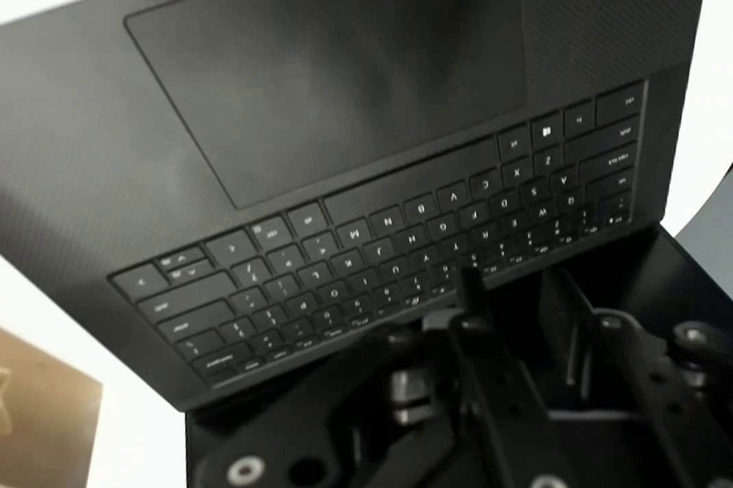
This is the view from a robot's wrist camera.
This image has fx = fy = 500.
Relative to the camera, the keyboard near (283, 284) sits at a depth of 27.5 cm.
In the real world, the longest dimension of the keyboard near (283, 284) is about 28.8 cm.
